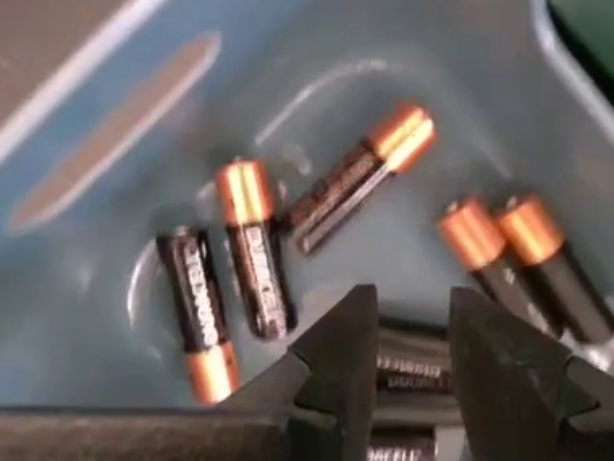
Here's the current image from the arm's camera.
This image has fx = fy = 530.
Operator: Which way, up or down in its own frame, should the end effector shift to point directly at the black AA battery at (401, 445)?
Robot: Down.
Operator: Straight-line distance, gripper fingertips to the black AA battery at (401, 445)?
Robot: 6.1 centimetres.
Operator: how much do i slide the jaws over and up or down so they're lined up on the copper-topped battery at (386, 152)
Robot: Left 0.5 centimetres, up 2.6 centimetres.
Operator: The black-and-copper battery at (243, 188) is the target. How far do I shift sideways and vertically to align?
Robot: Left 4.1 centimetres, up 1.8 centimetres.
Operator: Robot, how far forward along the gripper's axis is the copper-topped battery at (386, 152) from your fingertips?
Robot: 3.7 centimetres.
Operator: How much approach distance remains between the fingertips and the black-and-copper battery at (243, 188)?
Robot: 3.2 centimetres.
